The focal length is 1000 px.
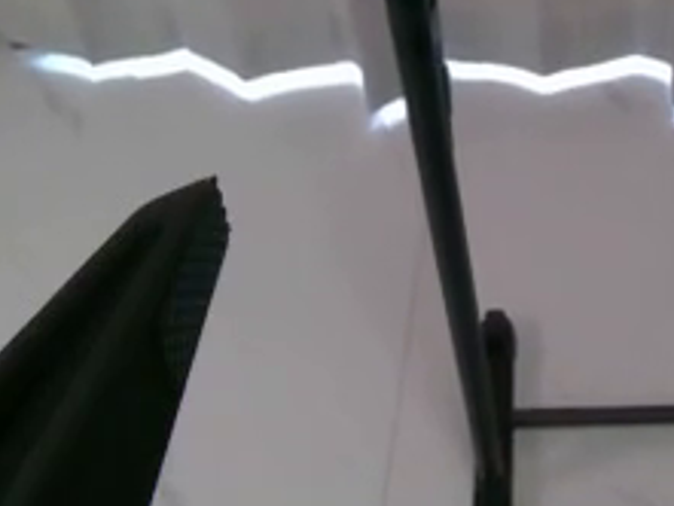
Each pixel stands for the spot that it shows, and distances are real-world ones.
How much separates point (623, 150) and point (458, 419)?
0.422 m

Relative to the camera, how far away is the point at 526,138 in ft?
4.067

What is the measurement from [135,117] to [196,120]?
0.085m

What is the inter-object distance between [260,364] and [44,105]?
560mm

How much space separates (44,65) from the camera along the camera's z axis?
1492 millimetres

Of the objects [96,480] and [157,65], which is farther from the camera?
[157,65]

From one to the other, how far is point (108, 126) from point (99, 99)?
0.062 metres

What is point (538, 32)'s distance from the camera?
1.255m

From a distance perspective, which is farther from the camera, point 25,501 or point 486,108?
point 486,108

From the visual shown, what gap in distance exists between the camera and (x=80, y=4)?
1434 mm

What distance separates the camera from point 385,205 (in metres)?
1.208

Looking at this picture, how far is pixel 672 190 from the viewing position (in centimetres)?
114.6

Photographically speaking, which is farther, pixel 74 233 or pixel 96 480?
pixel 74 233

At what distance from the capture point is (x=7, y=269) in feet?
4.086

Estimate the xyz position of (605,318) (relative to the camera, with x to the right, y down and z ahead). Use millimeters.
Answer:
(289, 73, 1048)

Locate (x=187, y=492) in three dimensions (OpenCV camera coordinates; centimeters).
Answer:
(-13.9, 23.2, 100.4)

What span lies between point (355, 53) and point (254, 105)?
0.504 feet

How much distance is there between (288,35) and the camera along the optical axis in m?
1.366

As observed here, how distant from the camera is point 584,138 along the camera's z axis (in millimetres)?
1223

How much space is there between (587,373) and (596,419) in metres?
0.055

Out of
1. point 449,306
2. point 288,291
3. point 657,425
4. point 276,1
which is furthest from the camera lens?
point 276,1

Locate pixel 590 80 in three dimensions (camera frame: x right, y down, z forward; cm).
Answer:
(33.4, -22.8, 128.4)

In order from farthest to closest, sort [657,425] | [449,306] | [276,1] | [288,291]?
[276,1], [288,291], [657,425], [449,306]
